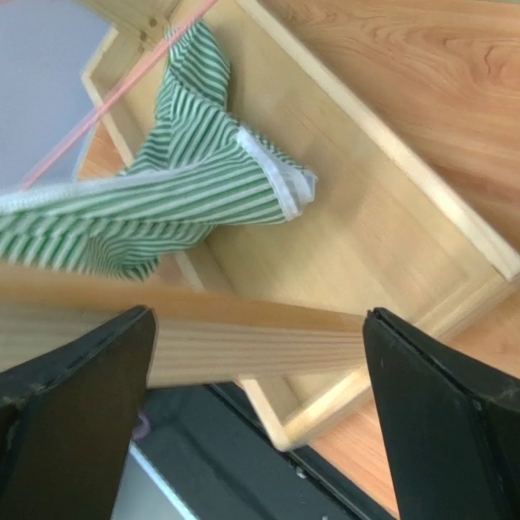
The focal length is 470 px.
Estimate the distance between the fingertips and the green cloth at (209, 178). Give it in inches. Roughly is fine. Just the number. 11
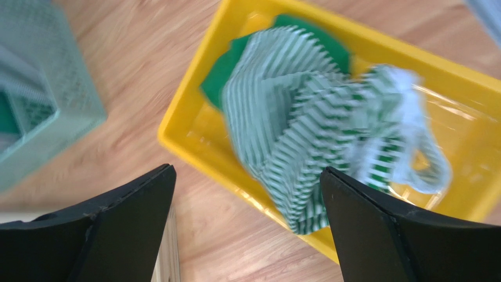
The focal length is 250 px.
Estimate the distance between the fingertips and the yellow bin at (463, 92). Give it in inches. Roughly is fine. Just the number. 11
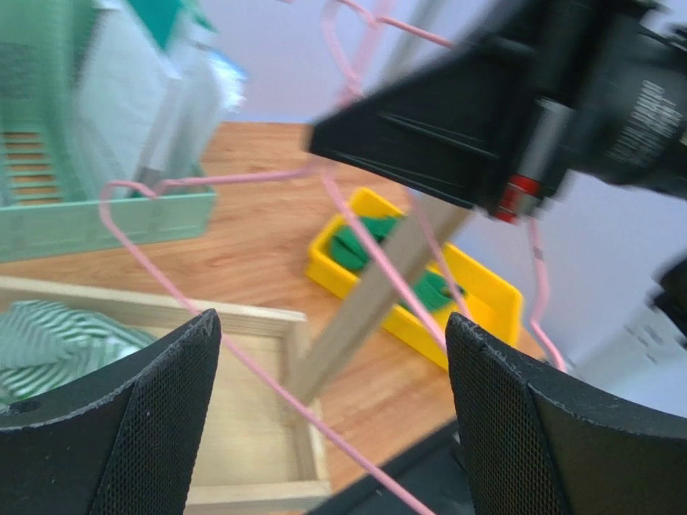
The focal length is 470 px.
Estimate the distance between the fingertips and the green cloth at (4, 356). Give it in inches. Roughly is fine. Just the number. 16
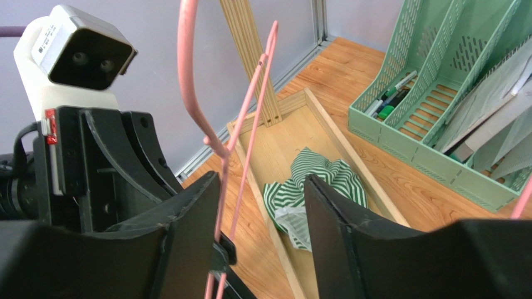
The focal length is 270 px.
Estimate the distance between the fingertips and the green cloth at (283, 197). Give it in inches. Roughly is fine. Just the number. 12
